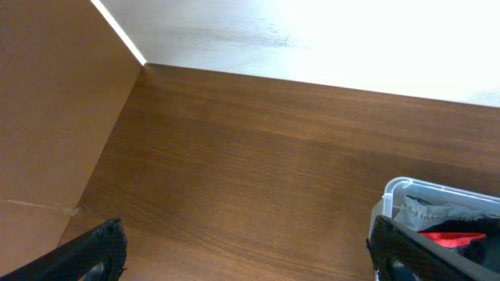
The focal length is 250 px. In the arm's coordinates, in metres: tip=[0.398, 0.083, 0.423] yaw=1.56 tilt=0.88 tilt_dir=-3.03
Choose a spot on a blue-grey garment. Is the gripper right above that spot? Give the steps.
Blue-grey garment: at (420, 215)
Going straight down, the gripper lands at: (281, 247)
Gap right in the image ≈ 0.218 m
Gap up in the image ≈ 0.045 m
Image right, in the arm's axes = (cos(yaw), sin(yaw)) = (cos(1.56), sin(1.56)) = (0.011, 1.000)
Image up, in the arm's axes = (-sin(yaw), cos(yaw)) = (-1.000, 0.011)
Move = gap right × image right + gap up × image up = 0.218 × (0.011, 1.000) + 0.045 × (-1.000, 0.011) = (-0.043, 0.218) m
New position = tip + move = (0.398, 0.083) + (-0.043, 0.218) = (0.355, 0.301) m
Distance to move = √((-0.043)² + 0.218²) = 0.222 m
Lined up (within 0.02 m)? 0.222 ≥ 0.02, so no
